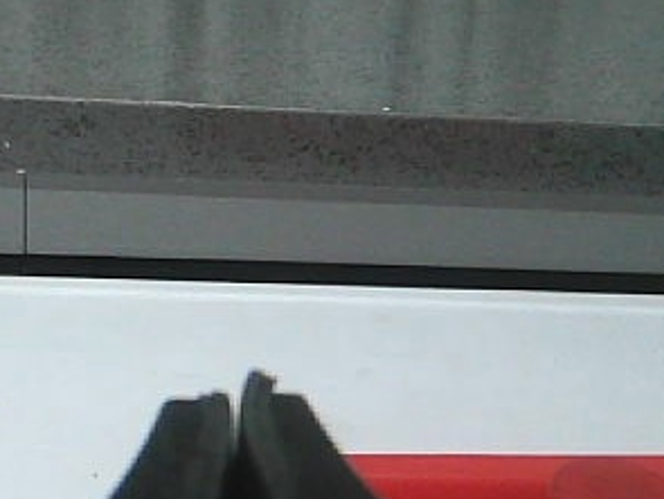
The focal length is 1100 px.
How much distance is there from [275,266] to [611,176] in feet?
0.582

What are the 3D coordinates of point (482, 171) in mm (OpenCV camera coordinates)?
(76, -39, 565)

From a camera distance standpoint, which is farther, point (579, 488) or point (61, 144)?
point (61, 144)

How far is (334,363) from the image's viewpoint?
20.37 inches

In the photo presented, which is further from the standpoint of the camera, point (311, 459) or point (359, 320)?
point (359, 320)

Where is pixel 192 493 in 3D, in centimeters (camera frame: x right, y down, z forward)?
(-1.2, 2.1, 9.6)

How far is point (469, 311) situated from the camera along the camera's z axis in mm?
577

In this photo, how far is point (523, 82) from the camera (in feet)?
2.011

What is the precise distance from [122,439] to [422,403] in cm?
13.4

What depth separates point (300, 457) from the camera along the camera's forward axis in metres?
0.103

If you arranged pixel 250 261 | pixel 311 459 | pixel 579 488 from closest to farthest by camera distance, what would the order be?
pixel 311 459 → pixel 579 488 → pixel 250 261

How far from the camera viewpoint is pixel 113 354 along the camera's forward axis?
1.642 feet

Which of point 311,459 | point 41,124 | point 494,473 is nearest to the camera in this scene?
point 311,459

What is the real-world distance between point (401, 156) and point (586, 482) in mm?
263

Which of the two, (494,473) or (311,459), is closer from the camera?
(311,459)

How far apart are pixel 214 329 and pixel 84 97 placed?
0.129 m

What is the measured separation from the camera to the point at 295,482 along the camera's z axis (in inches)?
3.82

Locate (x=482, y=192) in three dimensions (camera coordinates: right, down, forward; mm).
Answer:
(76, -29, 572)

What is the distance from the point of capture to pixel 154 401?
47.2 cm

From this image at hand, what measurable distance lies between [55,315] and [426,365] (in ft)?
0.586

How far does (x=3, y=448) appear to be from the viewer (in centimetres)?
42.8

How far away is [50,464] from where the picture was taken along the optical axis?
423 millimetres

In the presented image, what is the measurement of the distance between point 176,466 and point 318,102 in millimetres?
458
